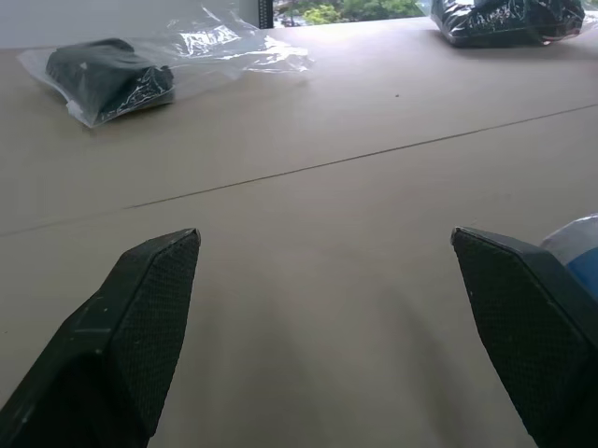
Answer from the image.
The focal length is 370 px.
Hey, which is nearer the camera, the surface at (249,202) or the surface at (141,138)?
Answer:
surface at (249,202)
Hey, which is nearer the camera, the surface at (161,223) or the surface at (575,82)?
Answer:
surface at (161,223)
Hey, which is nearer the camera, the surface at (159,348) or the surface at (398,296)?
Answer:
surface at (159,348)
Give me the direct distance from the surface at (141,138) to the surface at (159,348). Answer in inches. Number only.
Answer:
8.9
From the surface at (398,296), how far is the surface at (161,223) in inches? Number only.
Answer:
4.7
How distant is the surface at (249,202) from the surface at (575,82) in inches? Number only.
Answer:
15.1
